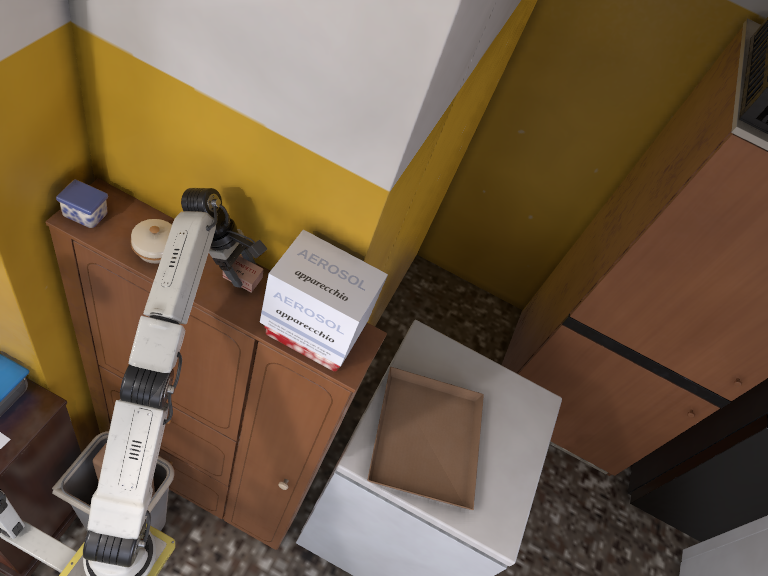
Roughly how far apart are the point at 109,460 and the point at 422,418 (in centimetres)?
95.6

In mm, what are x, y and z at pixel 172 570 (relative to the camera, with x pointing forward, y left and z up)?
(2207, 740, -989)

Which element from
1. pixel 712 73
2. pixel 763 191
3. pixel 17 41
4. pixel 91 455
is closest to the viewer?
pixel 17 41

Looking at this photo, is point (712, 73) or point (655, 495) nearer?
point (712, 73)

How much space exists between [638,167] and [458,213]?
2.920 ft

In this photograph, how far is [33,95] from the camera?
3.688 feet

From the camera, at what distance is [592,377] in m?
2.436

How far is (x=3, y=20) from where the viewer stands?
0.985 metres

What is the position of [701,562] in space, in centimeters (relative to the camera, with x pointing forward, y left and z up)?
(256.5, -129.1, -111.6)

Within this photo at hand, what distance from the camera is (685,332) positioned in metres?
2.098

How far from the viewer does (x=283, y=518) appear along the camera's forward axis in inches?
78.54

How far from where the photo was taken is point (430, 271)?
332.1 cm

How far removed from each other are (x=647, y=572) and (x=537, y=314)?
1171 mm

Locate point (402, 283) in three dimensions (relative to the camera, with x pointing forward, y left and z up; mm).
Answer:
(3225, -95, 23)

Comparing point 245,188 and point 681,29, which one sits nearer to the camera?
point 245,188

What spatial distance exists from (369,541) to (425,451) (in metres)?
0.431

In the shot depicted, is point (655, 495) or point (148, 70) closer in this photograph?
point (148, 70)

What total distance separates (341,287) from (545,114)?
5.540 feet

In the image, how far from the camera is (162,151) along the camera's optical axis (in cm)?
125.9

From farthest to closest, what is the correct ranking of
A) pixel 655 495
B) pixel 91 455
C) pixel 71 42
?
1. pixel 655 495
2. pixel 91 455
3. pixel 71 42

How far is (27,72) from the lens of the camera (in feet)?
3.557

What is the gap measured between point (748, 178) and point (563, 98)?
936 millimetres

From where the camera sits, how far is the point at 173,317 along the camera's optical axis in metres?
1.088
